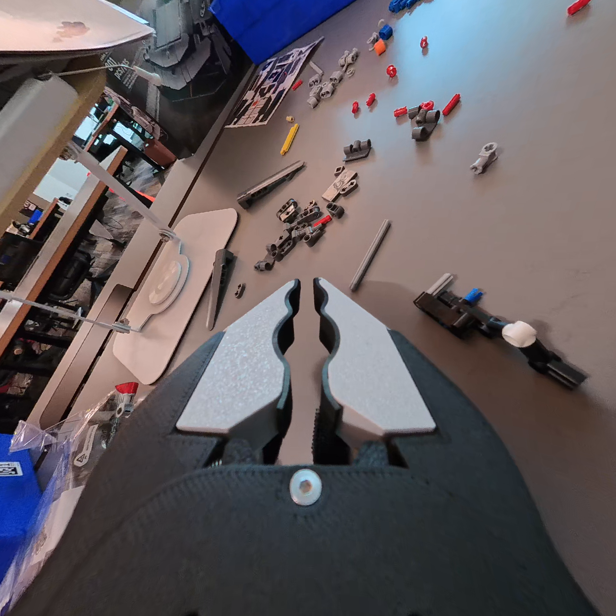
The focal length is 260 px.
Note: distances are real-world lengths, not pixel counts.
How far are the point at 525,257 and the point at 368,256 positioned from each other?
0.08m

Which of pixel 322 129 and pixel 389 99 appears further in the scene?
pixel 322 129

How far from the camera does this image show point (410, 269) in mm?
161

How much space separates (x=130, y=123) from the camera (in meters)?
3.69

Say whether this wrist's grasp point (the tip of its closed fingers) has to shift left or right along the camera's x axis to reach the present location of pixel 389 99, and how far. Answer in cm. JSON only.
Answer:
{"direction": "right", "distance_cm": 7.4}

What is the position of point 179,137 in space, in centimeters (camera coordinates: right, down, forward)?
(-24.8, -32.9, 49.7)

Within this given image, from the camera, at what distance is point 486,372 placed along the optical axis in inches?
4.68

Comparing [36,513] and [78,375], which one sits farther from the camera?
[78,375]

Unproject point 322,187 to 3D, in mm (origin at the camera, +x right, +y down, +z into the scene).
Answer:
(14, -113, 242)

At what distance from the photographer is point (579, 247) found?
11.7 centimetres

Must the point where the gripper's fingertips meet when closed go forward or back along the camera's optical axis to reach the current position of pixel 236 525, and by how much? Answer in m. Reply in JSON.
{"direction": "back", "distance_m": 0.107}

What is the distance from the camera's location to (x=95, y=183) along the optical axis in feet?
4.64

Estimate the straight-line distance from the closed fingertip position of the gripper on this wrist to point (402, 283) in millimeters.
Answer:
59

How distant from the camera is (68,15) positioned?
0.769 ft

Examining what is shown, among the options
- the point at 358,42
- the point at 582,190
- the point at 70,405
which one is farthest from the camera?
the point at 70,405

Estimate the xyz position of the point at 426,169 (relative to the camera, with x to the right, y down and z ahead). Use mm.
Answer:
(84, -98, 182)

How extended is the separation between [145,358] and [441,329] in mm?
309

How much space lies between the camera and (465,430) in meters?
0.06

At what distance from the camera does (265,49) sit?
0.47 m

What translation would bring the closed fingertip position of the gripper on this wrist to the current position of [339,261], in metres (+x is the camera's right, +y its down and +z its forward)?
(0.024, -0.020, 0.044)

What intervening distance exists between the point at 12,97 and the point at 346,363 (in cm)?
31.3

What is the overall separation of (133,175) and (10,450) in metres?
5.27

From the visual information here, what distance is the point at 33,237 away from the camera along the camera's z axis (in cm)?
273.4

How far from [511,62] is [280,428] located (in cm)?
27.0

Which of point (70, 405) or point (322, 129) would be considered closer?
point (322, 129)

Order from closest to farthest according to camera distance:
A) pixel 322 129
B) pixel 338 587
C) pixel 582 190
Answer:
1. pixel 338 587
2. pixel 582 190
3. pixel 322 129

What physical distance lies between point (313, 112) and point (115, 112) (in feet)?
15.31
